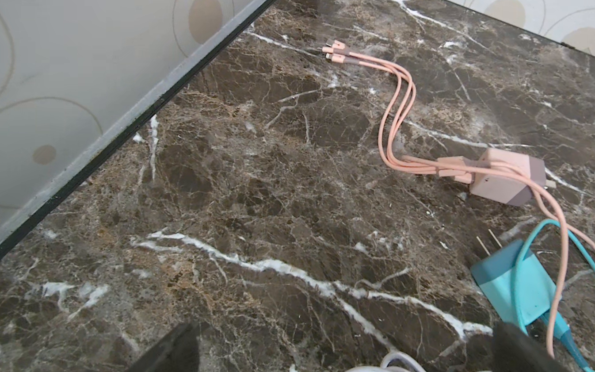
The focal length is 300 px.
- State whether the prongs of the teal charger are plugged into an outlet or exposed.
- Exposed, not plugged in
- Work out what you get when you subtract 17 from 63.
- It's 46
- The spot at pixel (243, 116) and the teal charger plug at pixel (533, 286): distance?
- They're about 27.8 cm apart.
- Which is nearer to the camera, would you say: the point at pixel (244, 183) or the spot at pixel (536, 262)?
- The closer one is the spot at pixel (536, 262).
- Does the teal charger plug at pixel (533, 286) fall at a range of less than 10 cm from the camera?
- No.
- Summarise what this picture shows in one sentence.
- A pink multi-ended cable with a pink charger and a teal charger with its cable lie on a dark brown marble-patterned surface with white veins, beside pale panels with circle patterns.
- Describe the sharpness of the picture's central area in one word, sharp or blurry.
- Sharp
